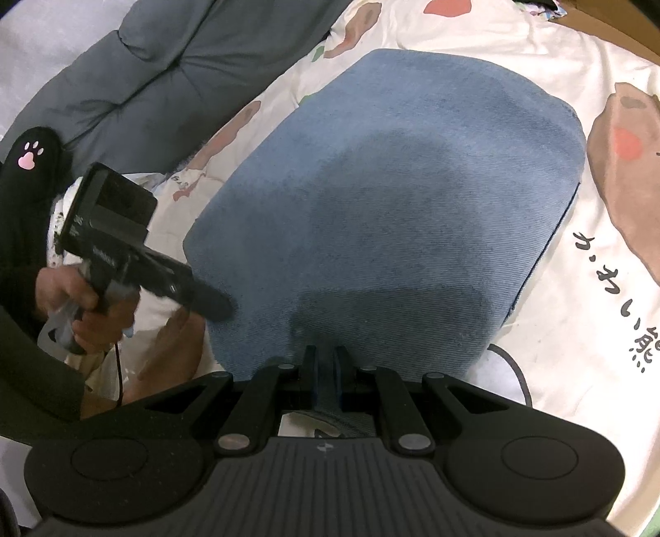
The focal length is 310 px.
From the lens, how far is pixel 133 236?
0.249 meters

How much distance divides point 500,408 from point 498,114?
186mm

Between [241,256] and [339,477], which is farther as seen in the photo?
[241,256]

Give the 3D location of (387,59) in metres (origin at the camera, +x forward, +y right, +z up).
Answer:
(0.229, 0.053, 0.204)

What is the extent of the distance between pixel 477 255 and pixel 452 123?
0.100 metres

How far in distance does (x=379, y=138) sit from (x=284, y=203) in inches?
3.17

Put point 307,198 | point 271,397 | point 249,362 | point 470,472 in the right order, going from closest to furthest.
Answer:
point 470,472 < point 271,397 < point 249,362 < point 307,198

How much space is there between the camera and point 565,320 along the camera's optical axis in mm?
136

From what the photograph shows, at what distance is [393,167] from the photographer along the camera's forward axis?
180 millimetres

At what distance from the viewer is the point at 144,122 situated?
519 mm

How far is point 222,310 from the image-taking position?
185 millimetres

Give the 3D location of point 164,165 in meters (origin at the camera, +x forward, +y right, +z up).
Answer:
(0.603, -0.380, 0.263)

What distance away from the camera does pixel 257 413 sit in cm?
6.6

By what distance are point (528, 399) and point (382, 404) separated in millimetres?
103

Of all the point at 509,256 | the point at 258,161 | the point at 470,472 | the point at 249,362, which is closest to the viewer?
the point at 470,472

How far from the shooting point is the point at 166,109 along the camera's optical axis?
0.512m

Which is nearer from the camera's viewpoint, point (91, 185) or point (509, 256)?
point (509, 256)

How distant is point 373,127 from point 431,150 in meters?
0.054

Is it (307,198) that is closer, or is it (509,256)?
(509,256)

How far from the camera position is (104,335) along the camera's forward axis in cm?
23.0

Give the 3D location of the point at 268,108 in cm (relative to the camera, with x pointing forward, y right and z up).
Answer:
(45.9, -10.5, 29.2)

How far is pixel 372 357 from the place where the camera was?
5.16 inches

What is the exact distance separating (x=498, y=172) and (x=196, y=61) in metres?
0.599
